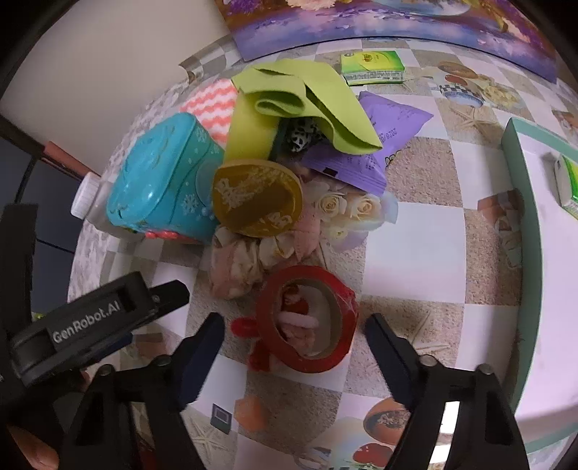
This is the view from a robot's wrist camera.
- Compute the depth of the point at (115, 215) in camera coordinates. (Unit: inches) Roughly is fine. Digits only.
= 4
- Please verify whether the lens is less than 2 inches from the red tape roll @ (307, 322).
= no
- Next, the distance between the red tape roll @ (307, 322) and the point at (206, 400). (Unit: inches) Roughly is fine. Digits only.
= 5
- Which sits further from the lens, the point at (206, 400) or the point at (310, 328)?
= point at (206, 400)
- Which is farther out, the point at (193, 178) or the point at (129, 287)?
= point at (193, 178)
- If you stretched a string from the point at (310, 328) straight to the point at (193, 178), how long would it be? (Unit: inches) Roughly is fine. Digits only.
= 4
